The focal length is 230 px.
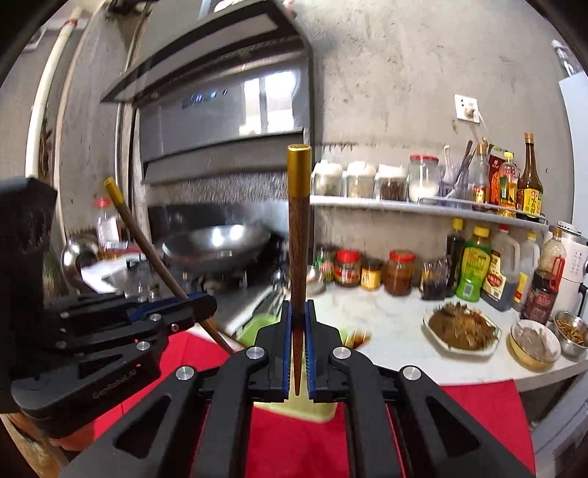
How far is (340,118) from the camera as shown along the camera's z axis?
0.646 m

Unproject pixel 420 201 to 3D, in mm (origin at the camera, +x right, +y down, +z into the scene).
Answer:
(328, -102, 520)

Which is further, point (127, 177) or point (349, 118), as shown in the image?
point (127, 177)

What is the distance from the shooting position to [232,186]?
84.5cm

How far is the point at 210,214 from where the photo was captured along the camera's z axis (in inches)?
35.97

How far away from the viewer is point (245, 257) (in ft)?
1.994

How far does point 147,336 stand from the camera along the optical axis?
0.304 ft

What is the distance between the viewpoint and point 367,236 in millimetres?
712

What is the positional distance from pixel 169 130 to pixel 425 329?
1187 millimetres

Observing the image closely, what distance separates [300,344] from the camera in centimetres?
11.2

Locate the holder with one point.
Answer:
(256, 325)

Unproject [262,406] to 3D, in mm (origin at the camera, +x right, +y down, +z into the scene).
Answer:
(-52, 268, 291)

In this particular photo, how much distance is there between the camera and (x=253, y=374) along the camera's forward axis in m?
0.068

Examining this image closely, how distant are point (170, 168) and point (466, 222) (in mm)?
1179

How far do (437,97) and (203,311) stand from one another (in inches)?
31.78

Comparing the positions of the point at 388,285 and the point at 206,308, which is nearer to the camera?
the point at 206,308

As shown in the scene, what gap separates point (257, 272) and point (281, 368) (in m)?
0.751
